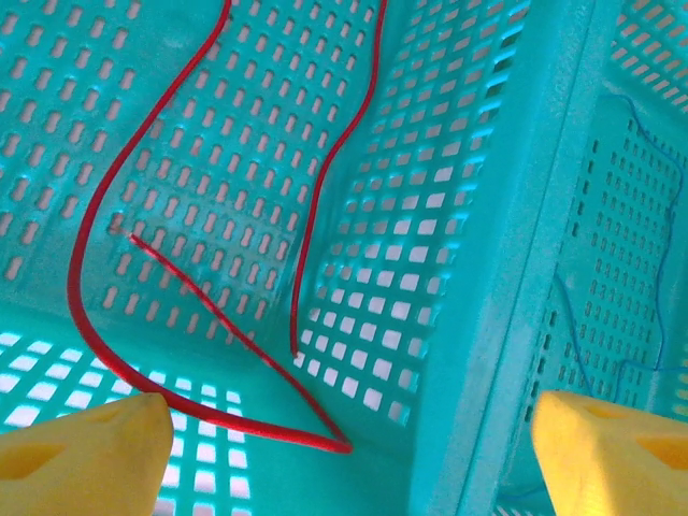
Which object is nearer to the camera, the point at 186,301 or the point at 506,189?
the point at 506,189

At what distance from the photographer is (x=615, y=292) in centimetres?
28.5

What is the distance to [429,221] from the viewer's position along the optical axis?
152mm

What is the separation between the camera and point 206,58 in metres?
0.195

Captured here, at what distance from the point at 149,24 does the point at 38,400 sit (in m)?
0.158

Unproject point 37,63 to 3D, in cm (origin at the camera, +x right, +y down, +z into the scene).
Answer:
(-12.5, -7.9, 17.0)

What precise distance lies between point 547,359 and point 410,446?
0.176m

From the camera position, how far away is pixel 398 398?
13.4 centimetres

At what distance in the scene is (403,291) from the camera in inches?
5.90

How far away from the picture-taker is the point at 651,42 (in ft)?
0.852

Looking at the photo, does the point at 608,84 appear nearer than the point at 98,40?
No

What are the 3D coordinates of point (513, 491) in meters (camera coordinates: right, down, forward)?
(0.101, 0.140, 0.250)

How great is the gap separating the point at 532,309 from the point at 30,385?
0.160m

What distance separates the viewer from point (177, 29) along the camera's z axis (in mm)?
190

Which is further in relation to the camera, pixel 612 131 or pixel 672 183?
pixel 672 183

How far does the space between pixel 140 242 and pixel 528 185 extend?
15.4 centimetres

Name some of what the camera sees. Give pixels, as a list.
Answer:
- thin red wire (73, 289)
- thin blue wire (657, 288)

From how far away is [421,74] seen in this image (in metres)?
0.193
